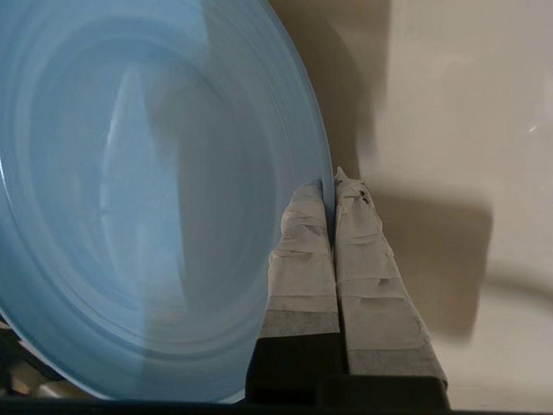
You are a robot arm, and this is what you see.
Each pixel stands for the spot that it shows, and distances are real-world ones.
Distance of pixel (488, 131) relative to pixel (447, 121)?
15mm.

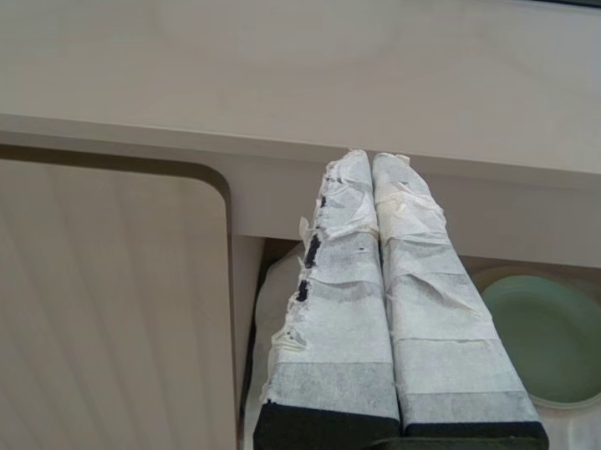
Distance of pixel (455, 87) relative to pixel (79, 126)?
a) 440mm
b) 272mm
b) 272mm

